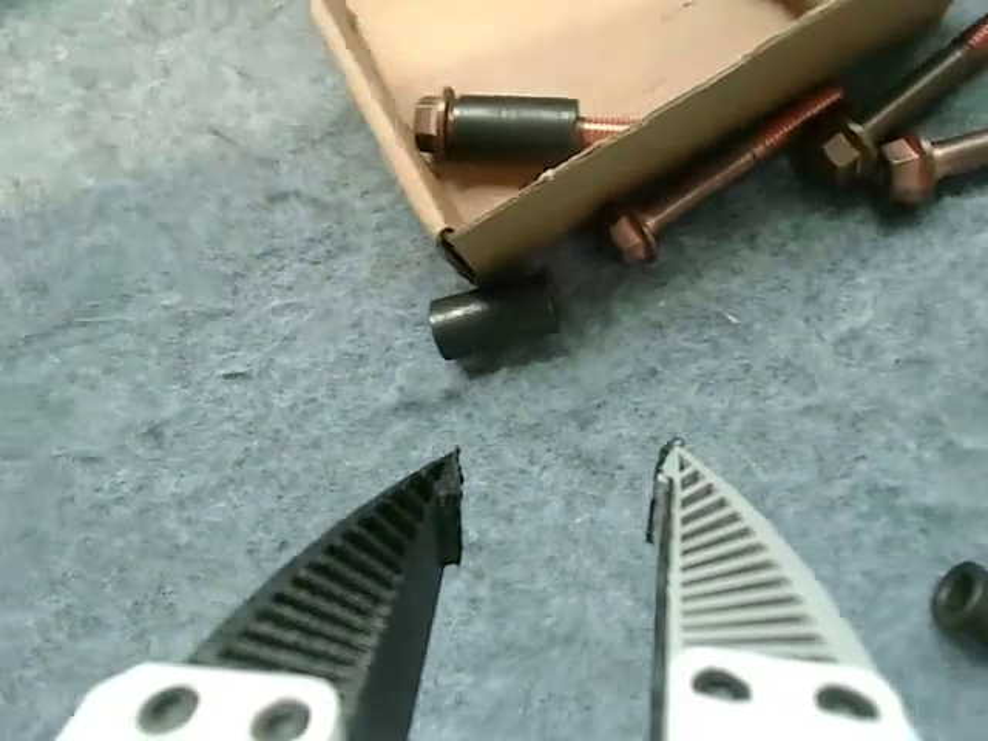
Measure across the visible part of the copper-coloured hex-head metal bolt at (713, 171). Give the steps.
Physical size ~ 6.1 cm
Opposite edges: (620, 251), (788, 108)
Size in the image = sqrt((788 - 620)**2 + (251 - 108)**2) = 221 px
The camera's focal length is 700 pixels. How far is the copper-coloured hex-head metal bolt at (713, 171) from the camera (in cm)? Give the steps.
Depth = focal length * physical size / size in the image = 700 * 6.1 / 221 = 19.3 cm
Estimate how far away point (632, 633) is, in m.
0.193
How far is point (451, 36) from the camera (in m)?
0.214
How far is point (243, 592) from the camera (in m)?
0.212
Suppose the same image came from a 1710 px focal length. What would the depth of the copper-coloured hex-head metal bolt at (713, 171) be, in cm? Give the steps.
Depth = focal length * physical size / size in the image = 1710 * 6.1 / 221 = 47.2 cm
